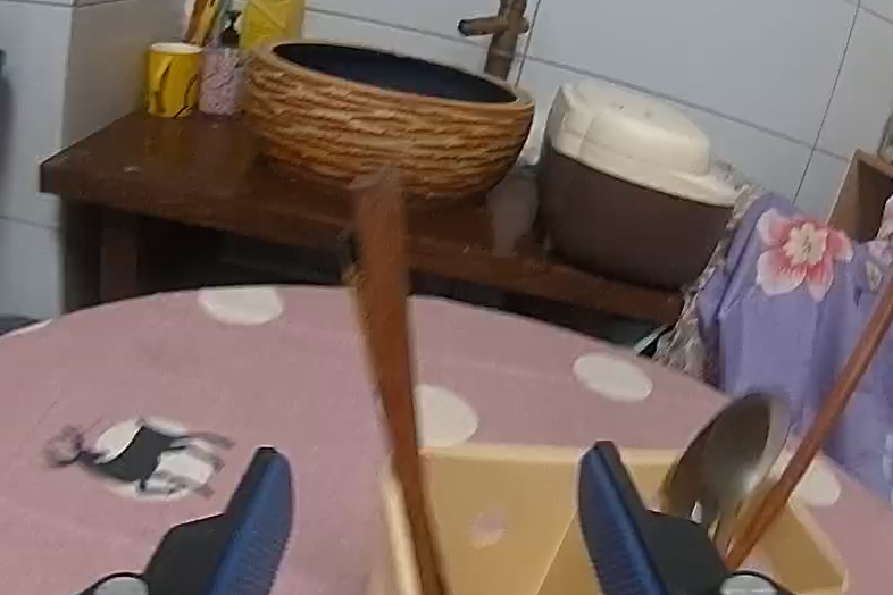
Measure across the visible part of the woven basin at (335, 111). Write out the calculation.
Real size ≈ 34.4 cm
Edge pixels: (246, 98), (523, 142)
Size in the image = √((523 − 246)² + (142 − 98)²) = 280 px
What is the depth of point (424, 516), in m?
0.18
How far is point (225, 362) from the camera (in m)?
0.47
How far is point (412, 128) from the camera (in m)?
0.75
